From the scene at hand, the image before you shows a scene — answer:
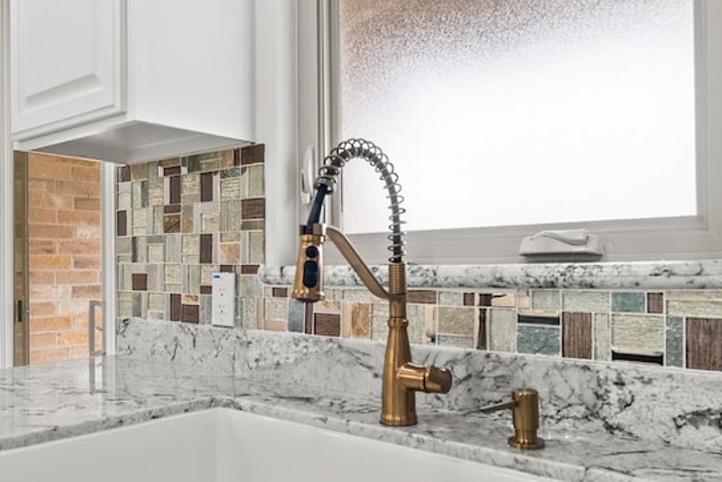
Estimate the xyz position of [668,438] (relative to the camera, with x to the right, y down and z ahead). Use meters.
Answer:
(0.41, 0.26, 0.87)

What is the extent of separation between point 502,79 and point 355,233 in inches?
17.1

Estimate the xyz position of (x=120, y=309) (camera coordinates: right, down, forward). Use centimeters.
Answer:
(-63, 18, 170)

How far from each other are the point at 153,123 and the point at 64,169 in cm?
129

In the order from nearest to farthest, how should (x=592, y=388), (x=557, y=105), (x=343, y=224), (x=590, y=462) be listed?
1. (x=590, y=462)
2. (x=592, y=388)
3. (x=557, y=105)
4. (x=343, y=224)

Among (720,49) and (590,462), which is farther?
(720,49)

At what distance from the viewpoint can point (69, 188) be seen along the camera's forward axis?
7.66 ft

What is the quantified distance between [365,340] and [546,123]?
50cm

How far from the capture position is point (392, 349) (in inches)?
39.0

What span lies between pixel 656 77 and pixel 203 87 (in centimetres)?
84

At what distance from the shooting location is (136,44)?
122cm

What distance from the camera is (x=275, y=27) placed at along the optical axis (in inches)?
55.8

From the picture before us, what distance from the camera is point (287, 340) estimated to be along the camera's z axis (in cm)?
133

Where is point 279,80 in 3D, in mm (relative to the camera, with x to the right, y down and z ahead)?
(-176, -345, 1412)

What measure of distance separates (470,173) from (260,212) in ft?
1.52

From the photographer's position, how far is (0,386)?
126cm

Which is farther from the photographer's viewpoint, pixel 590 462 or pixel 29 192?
pixel 29 192

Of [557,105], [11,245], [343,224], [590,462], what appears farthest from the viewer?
[11,245]

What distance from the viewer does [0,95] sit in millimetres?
2167

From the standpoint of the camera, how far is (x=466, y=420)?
1.01 m

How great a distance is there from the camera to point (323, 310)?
1.28 m

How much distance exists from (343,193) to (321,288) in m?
0.49

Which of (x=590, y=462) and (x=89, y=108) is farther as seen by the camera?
(x=89, y=108)
